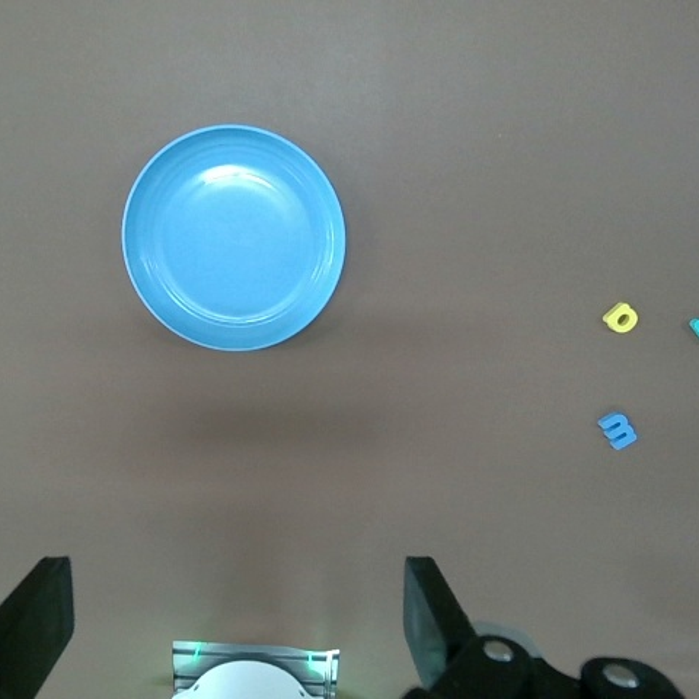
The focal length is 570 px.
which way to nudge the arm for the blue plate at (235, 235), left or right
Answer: left
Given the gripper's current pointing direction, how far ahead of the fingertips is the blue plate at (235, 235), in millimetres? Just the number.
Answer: 362
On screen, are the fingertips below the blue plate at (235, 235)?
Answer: yes
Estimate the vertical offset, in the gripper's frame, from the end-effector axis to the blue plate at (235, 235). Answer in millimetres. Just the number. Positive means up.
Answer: 141
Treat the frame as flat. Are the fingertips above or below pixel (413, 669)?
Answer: above
